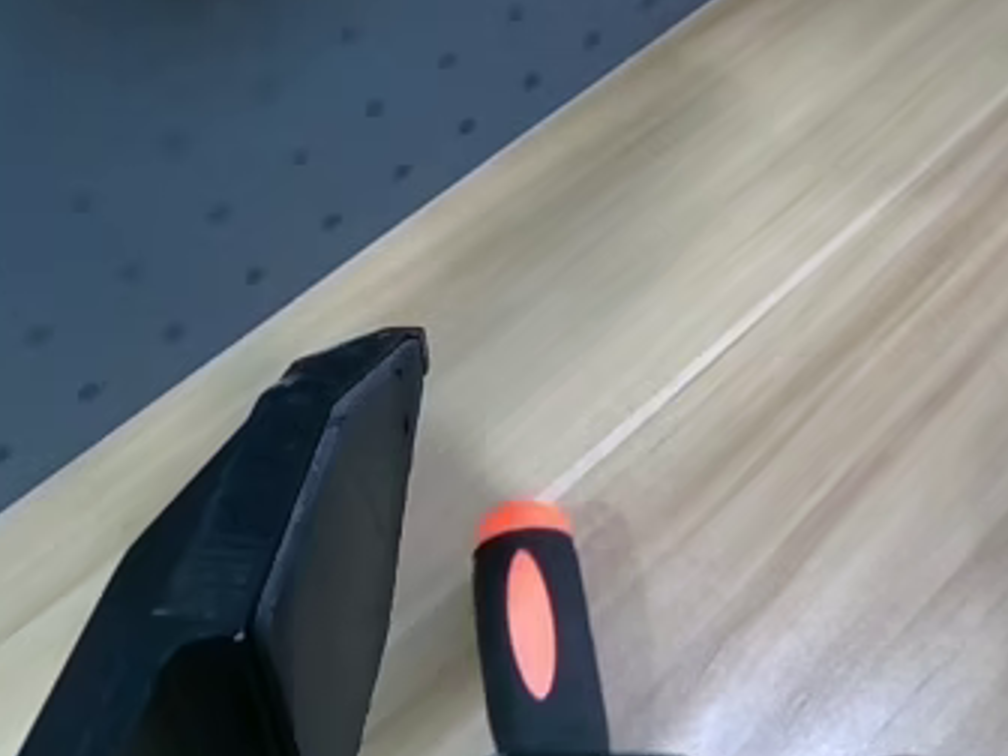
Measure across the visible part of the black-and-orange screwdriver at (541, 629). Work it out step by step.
Actual size: about 2.2 cm
Edge pixels: (478, 640), (588, 622)
Size in the image = sqrt((588 - 478)^2 + (640 - 622)^2) = 111 px
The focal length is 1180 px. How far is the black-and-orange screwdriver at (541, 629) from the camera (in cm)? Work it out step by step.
Distance = focal length * actual size / size in the image = 1180 * 2.2 / 111 = 23.4 cm
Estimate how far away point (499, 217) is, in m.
0.336
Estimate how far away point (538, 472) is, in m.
0.282
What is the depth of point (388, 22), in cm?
29.7
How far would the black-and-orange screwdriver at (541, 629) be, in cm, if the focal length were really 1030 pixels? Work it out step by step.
Distance = focal length * actual size / size in the image = 1030 * 2.2 / 111 = 20.4 cm
